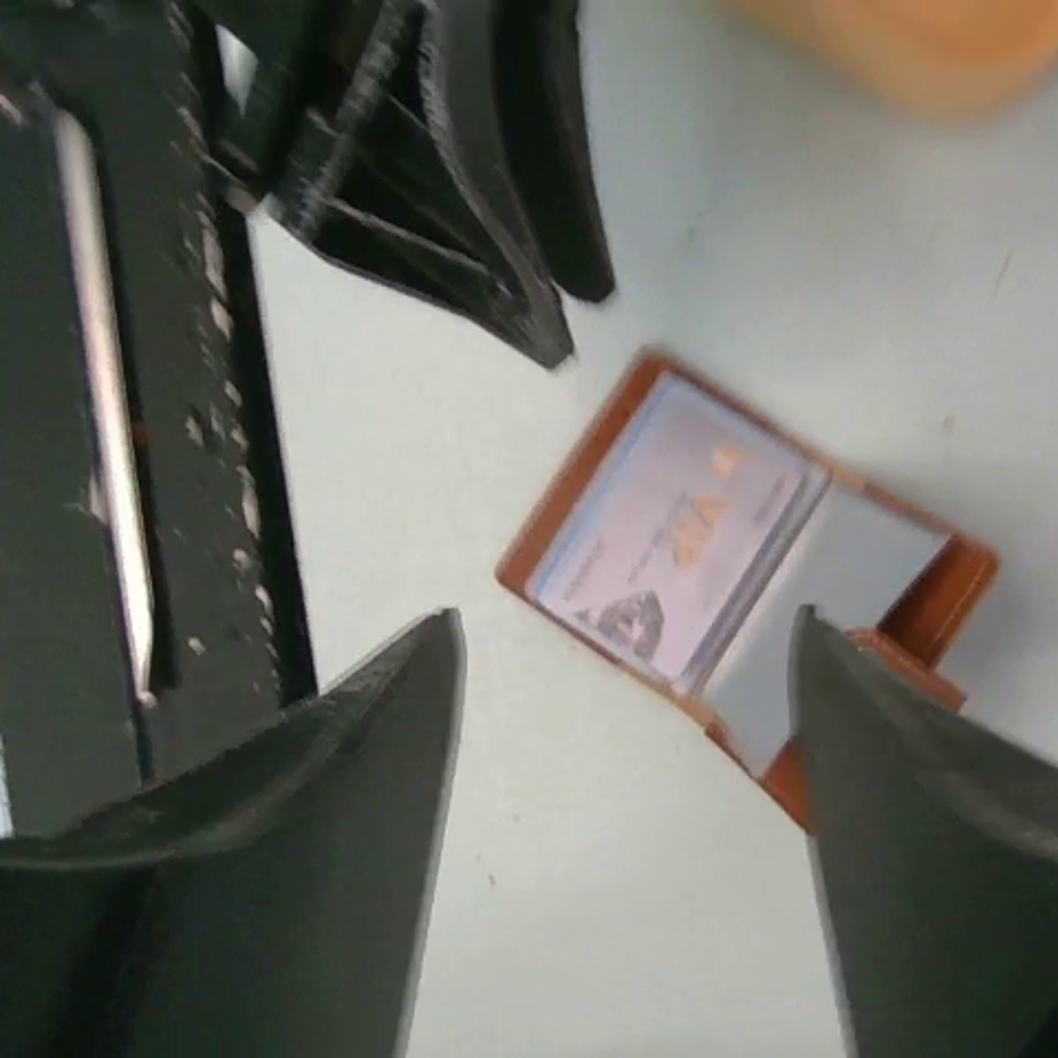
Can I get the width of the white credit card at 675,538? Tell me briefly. The width across the white credit card at 675,538 works out to 0.071 m.
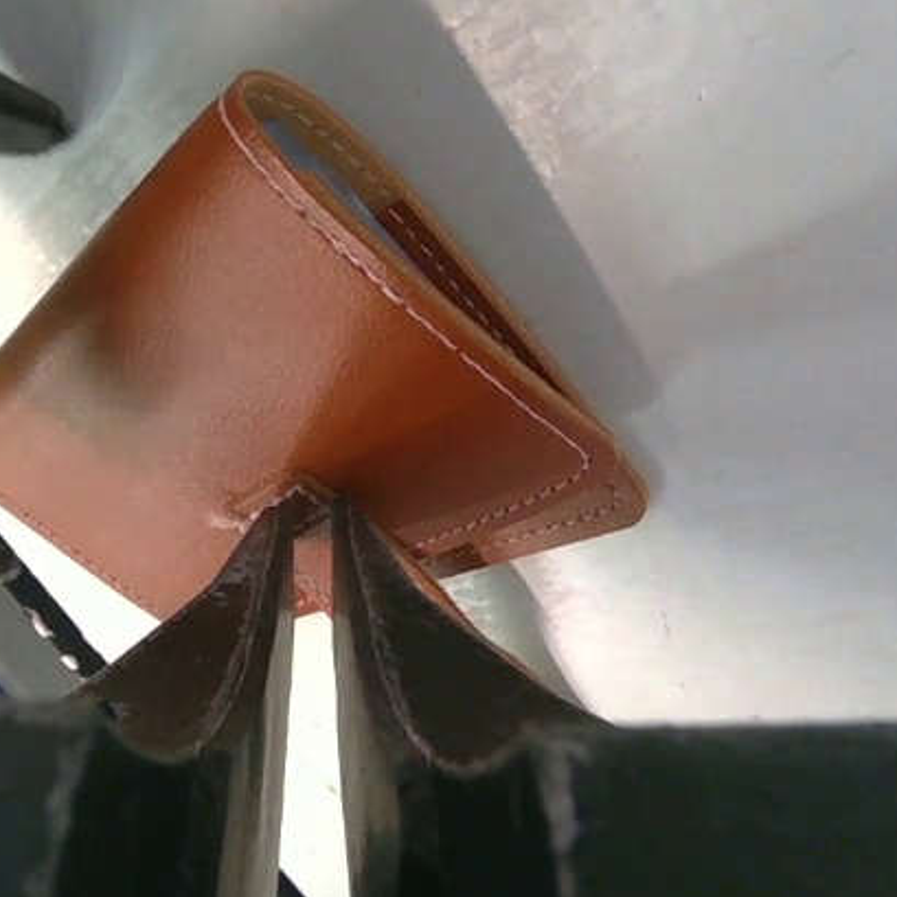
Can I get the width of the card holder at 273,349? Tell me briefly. The width across the card holder at 273,349 works out to 0.074 m.
